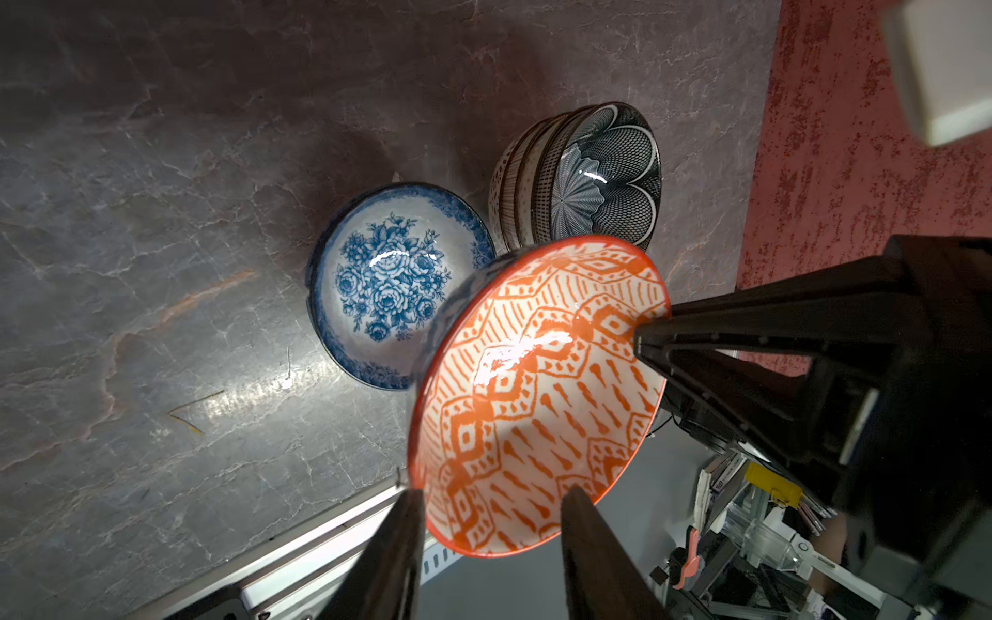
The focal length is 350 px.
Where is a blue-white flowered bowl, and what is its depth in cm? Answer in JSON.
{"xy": [386, 279], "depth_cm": 24.4}
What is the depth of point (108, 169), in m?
0.175
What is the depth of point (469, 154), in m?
0.283
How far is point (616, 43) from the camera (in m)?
0.342
